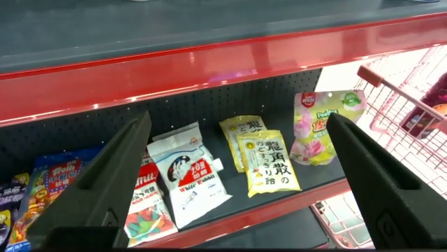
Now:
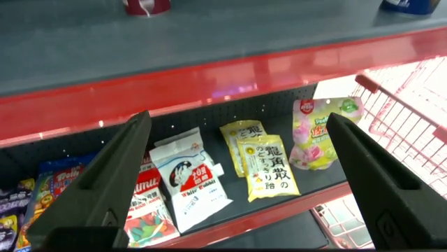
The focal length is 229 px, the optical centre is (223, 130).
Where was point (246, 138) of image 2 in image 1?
[246, 133]
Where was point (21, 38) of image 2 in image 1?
[9, 20]
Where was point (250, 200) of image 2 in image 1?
[250, 195]
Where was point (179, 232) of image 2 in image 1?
[177, 228]
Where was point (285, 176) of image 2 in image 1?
[285, 171]
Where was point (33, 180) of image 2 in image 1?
[27, 175]
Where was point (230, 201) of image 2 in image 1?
[230, 196]
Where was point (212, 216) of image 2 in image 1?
[211, 212]
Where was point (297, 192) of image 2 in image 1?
[298, 188]
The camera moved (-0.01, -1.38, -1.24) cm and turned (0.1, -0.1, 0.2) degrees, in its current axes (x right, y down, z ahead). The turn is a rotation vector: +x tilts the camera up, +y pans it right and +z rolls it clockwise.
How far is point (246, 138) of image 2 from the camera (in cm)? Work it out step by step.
Same point in image 1: (246, 133)
Lens distortion: small
Without the rotation = (246, 133) rotated by (-0.1, 0.1, -0.2) degrees = (246, 133)
Shift in y = 133 - 138 = -5 px, too small to triangulate
Estimated depth: about 65.3 cm
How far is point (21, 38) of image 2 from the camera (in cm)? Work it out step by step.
Same point in image 1: (9, 20)
Lens distortion: small
Without the rotation = (9, 20) rotated by (-0.1, 0.1, -0.2) degrees = (10, 21)
Shift in y = 21 - 38 = -17 px
Pixels from centre = 21 - 130 = -109 px
Depth = (focal length * move down - pixels from centre * move ahead) / shift = (229 * (-1.38) - (-109) * (-1.24)) / (-17) = (-316.02 - 135.16) / (-17) = -451.18 / (-17) = 26.5 cm
